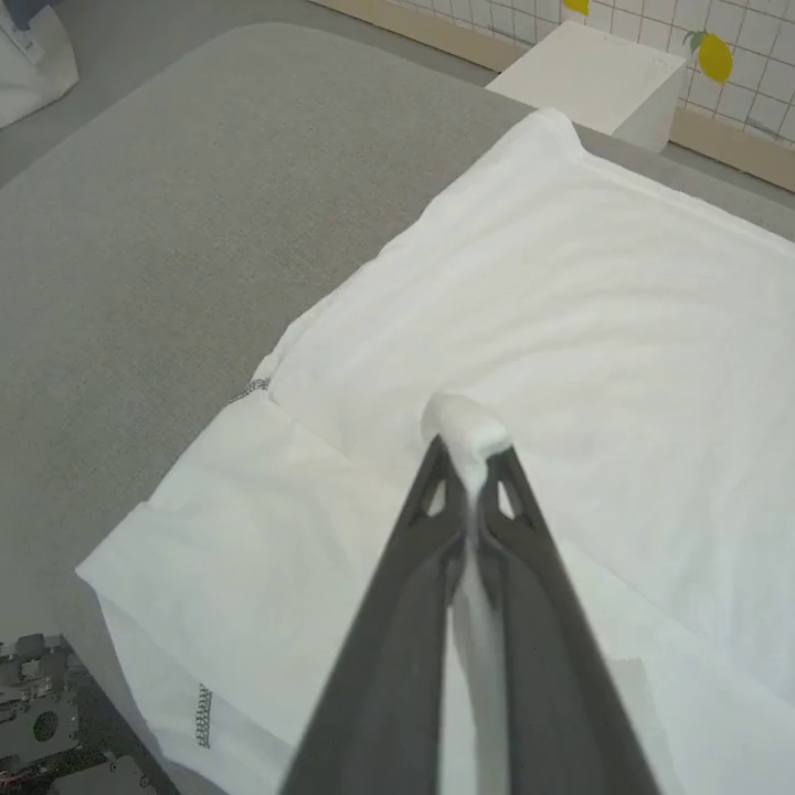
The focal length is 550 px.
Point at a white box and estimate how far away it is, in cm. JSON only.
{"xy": [595, 75], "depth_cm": 81.5}
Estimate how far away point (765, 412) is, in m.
0.29
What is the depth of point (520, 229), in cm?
37.6
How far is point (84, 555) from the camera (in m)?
0.32
